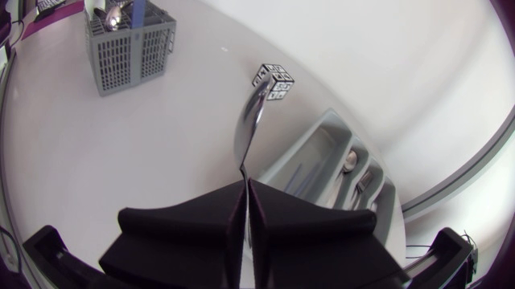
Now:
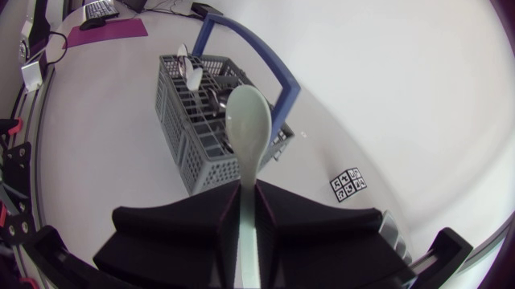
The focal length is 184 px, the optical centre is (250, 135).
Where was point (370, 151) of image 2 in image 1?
[312, 67]
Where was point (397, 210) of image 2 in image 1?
[356, 125]
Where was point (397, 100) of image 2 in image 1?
[330, 12]
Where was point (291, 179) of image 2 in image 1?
[202, 79]
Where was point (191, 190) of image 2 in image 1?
[98, 88]
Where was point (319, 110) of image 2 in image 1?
[251, 36]
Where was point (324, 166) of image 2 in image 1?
[247, 72]
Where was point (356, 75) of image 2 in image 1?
out of view
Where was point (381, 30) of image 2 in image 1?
out of view
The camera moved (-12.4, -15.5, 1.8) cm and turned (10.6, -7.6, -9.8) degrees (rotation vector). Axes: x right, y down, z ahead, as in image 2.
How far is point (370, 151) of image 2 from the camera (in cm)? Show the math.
Match in image 1: (312, 67)
Lens distortion: too large to triangulate
Depth: about 61.3 cm
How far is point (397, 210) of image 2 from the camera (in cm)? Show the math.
Match in image 1: (356, 125)
Lens distortion: too large to triangulate
Depth: about 48.6 cm
